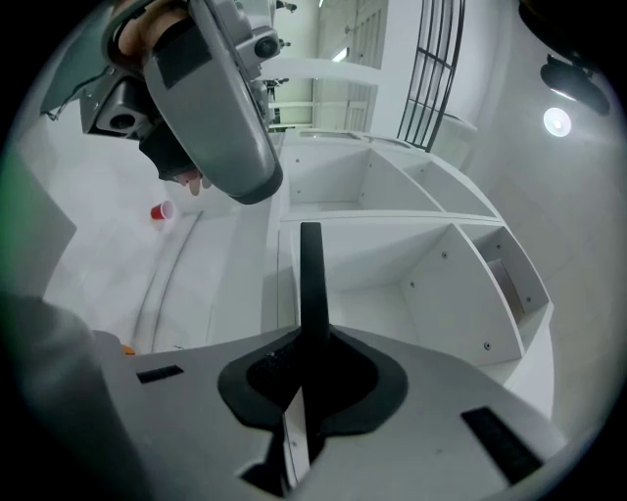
more distant: point x=196, y=343 or point x=409, y=159: Point x=409, y=159
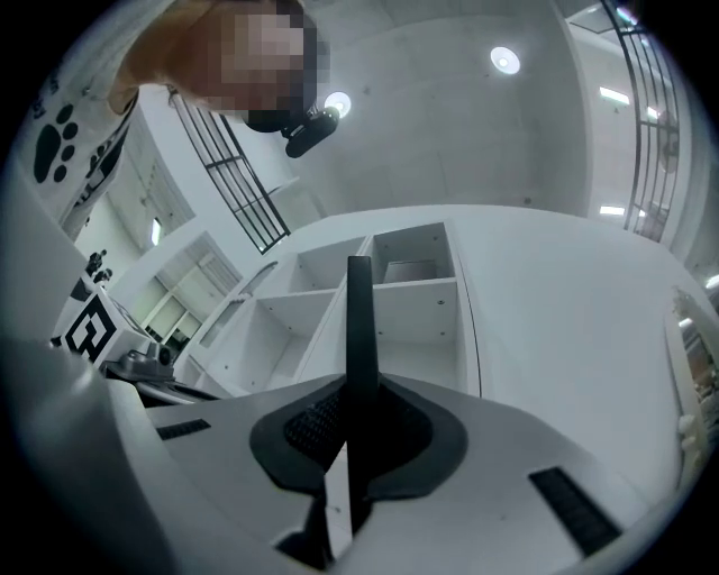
more distant: point x=442, y=302 or point x=487, y=325: Point x=487, y=325
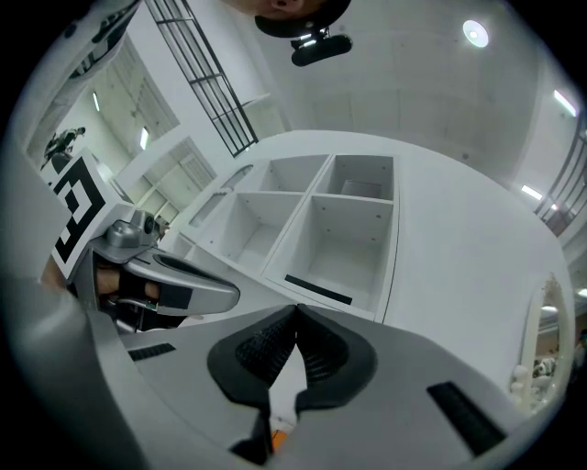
more distant: point x=386, y=291 or point x=279, y=181: Point x=279, y=181
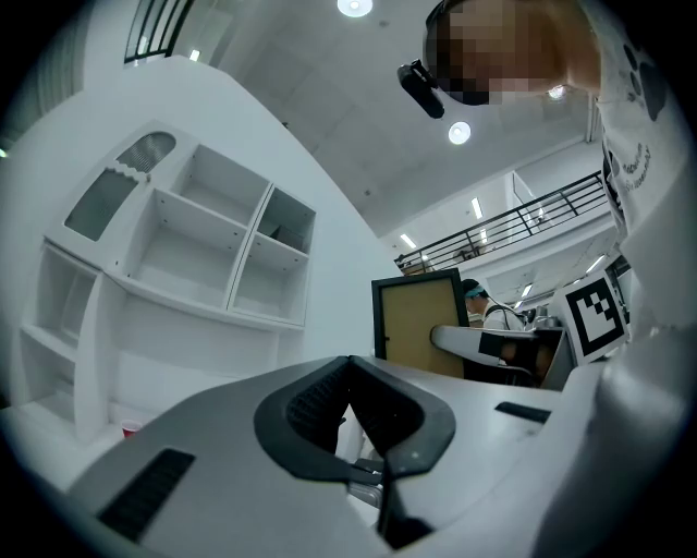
more distant: point x=265, y=158 or point x=218, y=318: Point x=265, y=158
